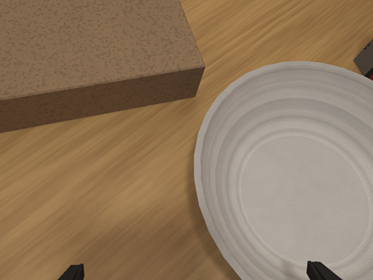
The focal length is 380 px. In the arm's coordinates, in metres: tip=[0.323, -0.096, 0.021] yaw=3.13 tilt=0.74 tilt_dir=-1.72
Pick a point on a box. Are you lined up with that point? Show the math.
Box: at (54, 61)
Going straight down, the gripper lands at: (182, 277)
Gap right in the picture ≈ -0.067 m
Gap up in the picture ≈ 0.097 m
Picture right, in the arm's axes = (cos(yaw), sin(yaw)) = (cos(3.13), sin(3.13)) = (-1.000, 0.012)
Picture up, in the arm's axes = (-sin(yaw), cos(yaw)) = (-0.012, -1.000)
Move = gap right × picture right + gap up × picture up = -0.067 × (-1.000, 0.012) + 0.097 × (-0.012, -1.000) = (0.066, -0.098) m
Goal = tip + move = (0.323, -0.096) + (0.066, -0.098) = (0.389, -0.194) m
Length of the move = √(0.066² + (-0.098)²) = 0.118 m
Lined up (within 0.02 m)? 0.118 ≥ 0.02, so no
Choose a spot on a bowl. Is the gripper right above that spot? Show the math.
Bowl: at (313, 175)
Going straight down, the gripper lands at: (182, 277)
Gap right in the picture ≈ 0.073 m
Gap up in the picture ≈ 0.053 m
Picture right, in the arm's axes = (cos(yaw), sin(yaw)) = (cos(3.13), sin(3.13)) = (-1.000, 0.012)
Picture up, in the arm's axes = (-sin(yaw), cos(yaw)) = (-0.012, -1.000)
Move = gap right × picture right + gap up × picture up = 0.073 × (-1.000, 0.012) + 0.053 × (-0.012, -1.000) = (-0.074, -0.052) m
Goal = tip + move = (0.323, -0.096) + (-0.074, -0.052) = (0.249, -0.148) m
Length of the move = √((-0.074)² + (-0.052)²) = 0.090 m
Lined up (within 0.02 m)? 0.090 ≥ 0.02, so no
